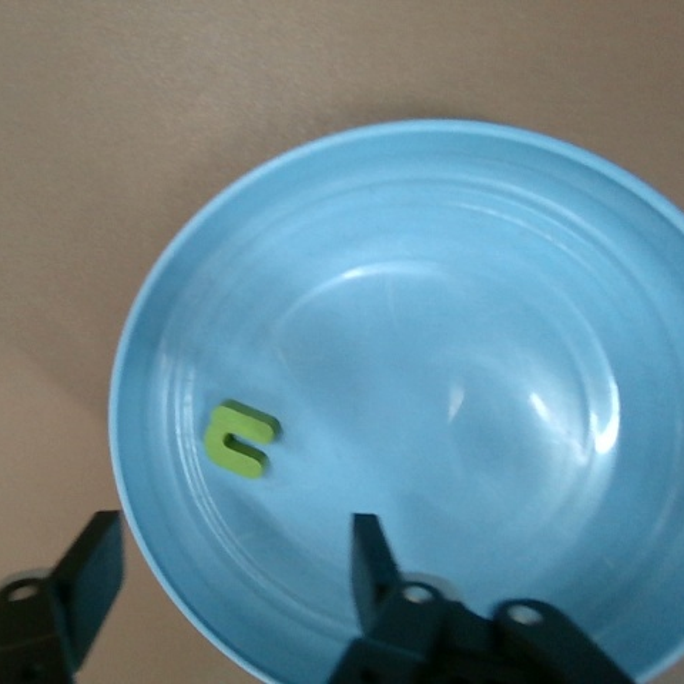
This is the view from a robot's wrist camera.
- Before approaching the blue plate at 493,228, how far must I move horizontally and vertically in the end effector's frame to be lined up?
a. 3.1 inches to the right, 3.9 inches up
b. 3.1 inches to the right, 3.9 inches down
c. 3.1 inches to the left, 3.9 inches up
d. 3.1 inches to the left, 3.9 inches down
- a. 3.1 inches to the right, 3.9 inches up
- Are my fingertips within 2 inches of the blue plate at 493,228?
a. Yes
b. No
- b. No
